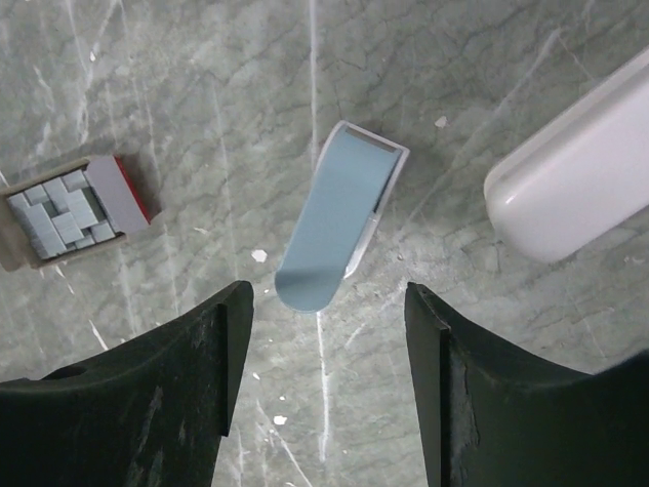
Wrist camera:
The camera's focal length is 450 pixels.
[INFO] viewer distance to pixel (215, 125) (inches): 7
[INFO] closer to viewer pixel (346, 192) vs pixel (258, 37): pixel (346, 192)
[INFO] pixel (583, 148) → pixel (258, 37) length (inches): 5
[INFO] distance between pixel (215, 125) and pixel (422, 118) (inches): 3
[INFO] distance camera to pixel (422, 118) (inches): 6
